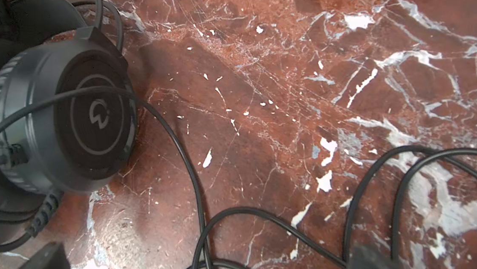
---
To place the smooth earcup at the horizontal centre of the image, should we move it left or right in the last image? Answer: right
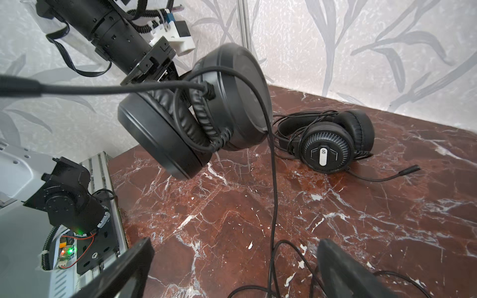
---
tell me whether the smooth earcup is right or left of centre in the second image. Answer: right
